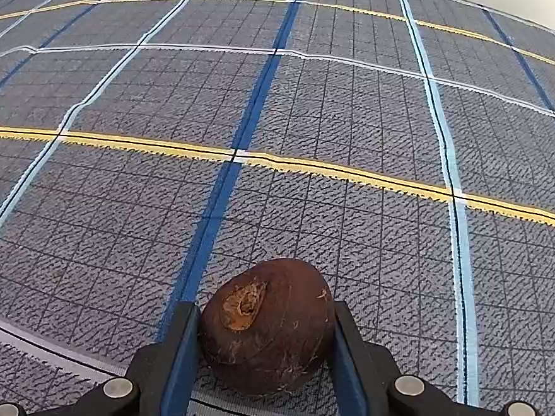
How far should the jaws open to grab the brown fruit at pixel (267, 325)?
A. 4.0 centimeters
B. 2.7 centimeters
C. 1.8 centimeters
A. 4.0 centimeters
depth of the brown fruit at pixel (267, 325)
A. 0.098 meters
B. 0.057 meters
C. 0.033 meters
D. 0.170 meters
A. 0.098 meters
